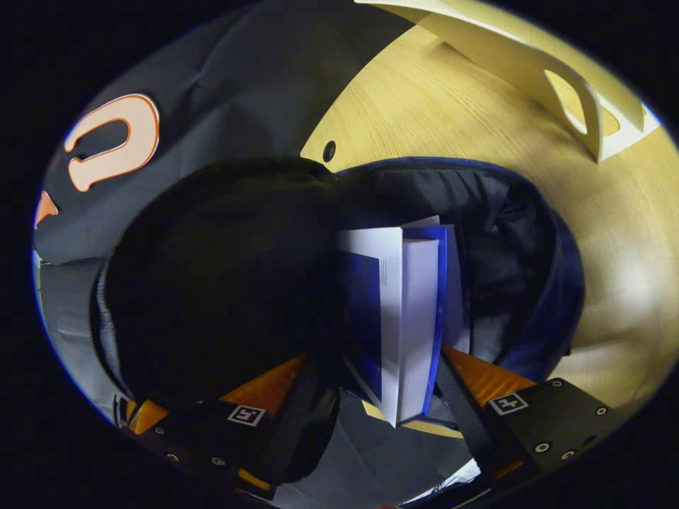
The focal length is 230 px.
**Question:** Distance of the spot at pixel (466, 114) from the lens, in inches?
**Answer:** 7 in

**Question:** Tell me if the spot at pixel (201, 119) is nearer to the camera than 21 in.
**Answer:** Yep

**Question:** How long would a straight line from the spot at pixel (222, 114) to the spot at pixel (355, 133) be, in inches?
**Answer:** 11 in

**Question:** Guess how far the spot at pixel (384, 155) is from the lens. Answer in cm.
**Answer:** 31 cm

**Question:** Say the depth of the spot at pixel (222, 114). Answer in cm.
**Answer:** 32 cm

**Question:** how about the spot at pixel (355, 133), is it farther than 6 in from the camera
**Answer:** Yep

